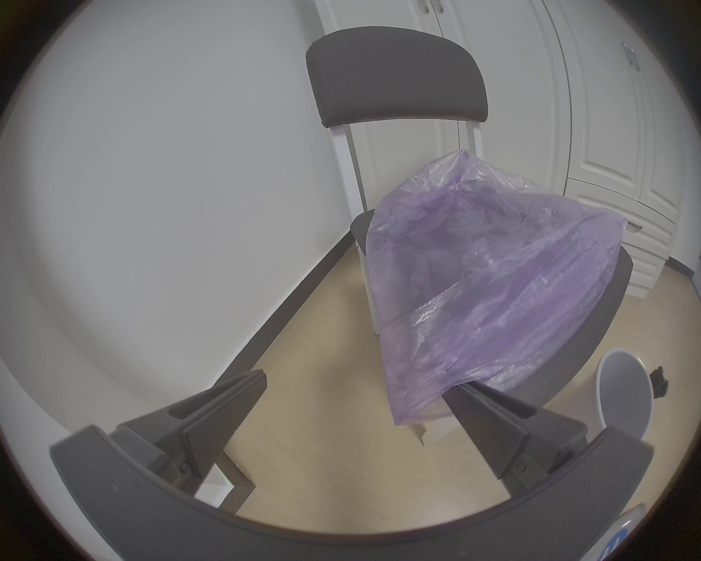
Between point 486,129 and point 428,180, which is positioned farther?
point 486,129

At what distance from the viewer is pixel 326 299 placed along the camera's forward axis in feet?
2.767

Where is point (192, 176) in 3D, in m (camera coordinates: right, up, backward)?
(-0.431, 0.288, -0.380)

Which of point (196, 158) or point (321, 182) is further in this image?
point (321, 182)

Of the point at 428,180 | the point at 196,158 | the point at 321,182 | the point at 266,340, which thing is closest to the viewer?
the point at 428,180

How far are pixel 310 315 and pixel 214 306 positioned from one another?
0.382 metres

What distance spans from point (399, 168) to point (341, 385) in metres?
0.786

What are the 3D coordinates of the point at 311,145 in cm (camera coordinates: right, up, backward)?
(-17.3, 61.2, -73.2)

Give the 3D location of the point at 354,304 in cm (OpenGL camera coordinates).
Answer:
(1.8, -9.3, -78.3)

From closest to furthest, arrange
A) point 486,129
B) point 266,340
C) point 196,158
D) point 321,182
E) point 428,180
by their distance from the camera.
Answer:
point 428,180 < point 196,158 < point 486,129 < point 266,340 < point 321,182

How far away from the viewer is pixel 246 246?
22.86 inches

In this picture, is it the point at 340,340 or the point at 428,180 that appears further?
the point at 340,340

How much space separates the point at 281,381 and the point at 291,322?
264 millimetres

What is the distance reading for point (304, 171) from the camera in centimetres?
73.4

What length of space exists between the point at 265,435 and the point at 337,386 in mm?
271

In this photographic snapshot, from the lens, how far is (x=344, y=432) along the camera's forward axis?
0.420 metres

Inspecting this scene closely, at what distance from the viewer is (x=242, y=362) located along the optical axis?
59.7 cm

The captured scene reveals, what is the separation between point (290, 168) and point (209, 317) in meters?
0.618

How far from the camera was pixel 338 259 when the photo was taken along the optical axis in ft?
3.494

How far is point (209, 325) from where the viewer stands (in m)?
0.494

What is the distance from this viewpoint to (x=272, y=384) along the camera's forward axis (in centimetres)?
56.8

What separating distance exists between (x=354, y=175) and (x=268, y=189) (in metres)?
0.433

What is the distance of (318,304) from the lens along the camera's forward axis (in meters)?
0.831
